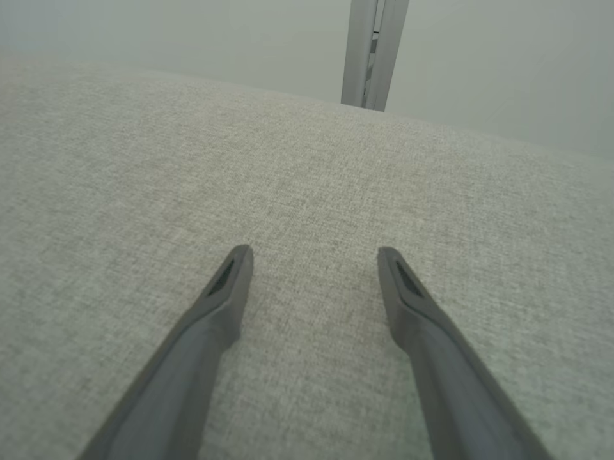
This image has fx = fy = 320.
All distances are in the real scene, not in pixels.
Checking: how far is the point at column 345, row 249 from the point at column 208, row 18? About 0.563 meters, straight-line.
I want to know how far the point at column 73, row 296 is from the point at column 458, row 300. roughly 0.125 meters
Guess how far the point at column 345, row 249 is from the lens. Roughly 0.118 meters from the viewpoint.
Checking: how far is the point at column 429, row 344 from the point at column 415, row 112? ~0.514 meters
